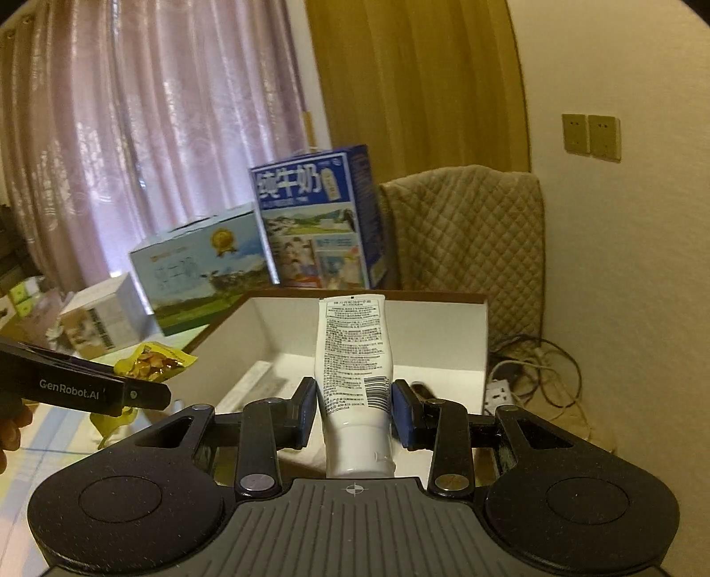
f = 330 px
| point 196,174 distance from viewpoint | 133.5 cm |
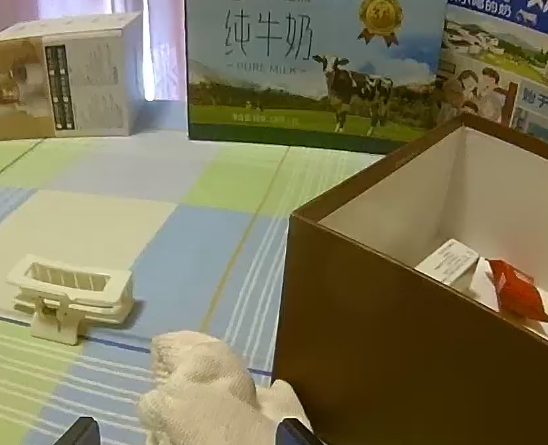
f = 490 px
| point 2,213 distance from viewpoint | 40.9 cm |
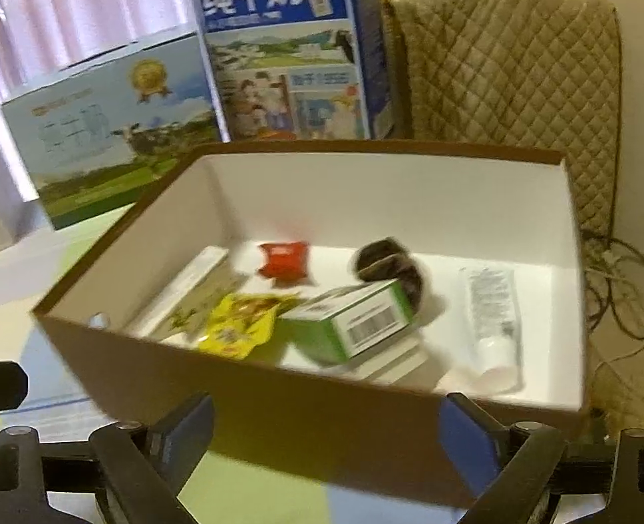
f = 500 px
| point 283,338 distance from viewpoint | 39.9 cm |
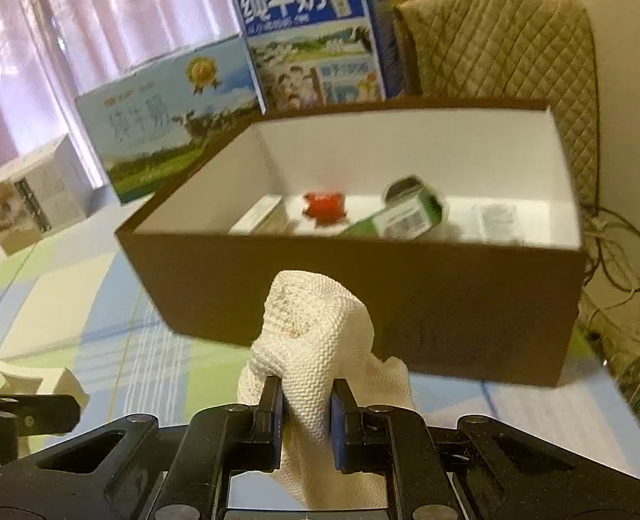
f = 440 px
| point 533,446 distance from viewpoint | 7.3 cm |
